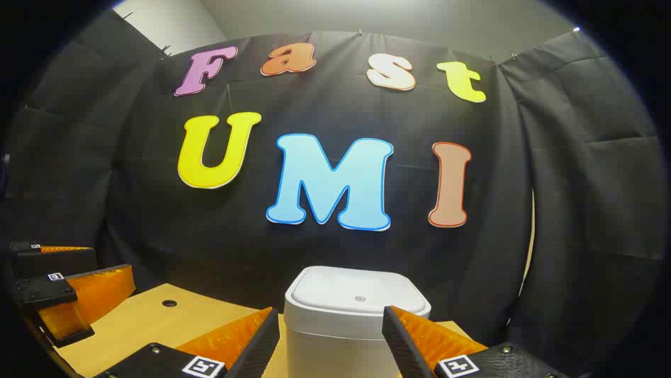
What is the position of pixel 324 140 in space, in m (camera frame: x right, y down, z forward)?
(-0.031, -0.165, 0.657)

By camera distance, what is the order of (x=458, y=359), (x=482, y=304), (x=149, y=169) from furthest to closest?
(x=149, y=169) → (x=482, y=304) → (x=458, y=359)

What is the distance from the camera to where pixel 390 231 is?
62.1 cm

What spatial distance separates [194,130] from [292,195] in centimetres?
46.7

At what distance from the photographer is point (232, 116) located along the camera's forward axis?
677mm

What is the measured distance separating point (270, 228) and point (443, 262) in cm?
56.0

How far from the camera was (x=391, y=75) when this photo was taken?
2.350 feet

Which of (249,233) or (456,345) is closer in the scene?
(456,345)

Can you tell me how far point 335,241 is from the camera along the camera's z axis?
608mm

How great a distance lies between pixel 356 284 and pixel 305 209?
335mm

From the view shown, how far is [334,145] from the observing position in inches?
25.73

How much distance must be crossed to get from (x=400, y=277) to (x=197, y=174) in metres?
0.675

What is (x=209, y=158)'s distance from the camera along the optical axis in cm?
65.1

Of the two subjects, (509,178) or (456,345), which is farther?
(509,178)

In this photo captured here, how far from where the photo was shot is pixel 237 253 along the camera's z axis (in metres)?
0.615

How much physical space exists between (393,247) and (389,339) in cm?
53.9

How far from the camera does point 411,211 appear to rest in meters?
0.628

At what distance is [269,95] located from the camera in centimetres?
69.9

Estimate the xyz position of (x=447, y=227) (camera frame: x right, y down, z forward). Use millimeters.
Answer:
(355, 128, 634)

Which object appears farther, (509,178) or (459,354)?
(509,178)

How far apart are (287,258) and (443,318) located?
2.027ft

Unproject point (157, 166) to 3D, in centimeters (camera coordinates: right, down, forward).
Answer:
(-65.8, -12.0, 64.1)

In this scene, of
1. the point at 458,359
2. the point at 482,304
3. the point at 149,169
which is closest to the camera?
the point at 458,359
